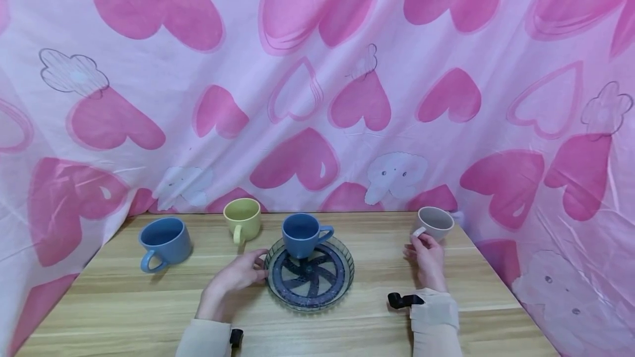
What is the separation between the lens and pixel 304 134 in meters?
0.588

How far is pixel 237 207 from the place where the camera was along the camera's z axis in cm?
58.2

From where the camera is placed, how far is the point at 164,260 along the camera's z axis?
52.9 centimetres

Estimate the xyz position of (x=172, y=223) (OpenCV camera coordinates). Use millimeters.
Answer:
(-331, 117, 531)

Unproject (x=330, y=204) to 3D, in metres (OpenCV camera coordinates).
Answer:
(0.044, 0.092, 0.716)

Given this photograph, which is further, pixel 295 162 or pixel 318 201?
pixel 318 201

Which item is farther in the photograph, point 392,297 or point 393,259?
point 393,259

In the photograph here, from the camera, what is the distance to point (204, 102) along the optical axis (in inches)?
20.27

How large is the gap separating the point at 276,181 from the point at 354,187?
23.0 centimetres

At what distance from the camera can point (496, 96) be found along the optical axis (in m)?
0.552

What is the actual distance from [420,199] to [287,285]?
1.616ft

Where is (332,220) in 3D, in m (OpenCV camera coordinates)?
(0.048, 0.147, 0.710)

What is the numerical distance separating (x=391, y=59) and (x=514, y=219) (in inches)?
21.04

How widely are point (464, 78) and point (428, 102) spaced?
92 millimetres

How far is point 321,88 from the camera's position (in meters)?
0.498

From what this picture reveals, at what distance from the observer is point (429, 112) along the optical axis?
0.572m

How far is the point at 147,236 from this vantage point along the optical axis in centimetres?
49.6

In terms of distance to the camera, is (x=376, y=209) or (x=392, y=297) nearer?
(x=392, y=297)

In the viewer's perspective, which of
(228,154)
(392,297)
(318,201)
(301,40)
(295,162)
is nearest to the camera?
(301,40)

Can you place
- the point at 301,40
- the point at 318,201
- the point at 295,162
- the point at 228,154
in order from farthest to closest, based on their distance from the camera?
the point at 318,201 > the point at 295,162 > the point at 228,154 > the point at 301,40

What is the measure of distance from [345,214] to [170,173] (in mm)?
506

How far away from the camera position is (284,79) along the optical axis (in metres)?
0.518

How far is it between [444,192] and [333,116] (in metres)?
0.464
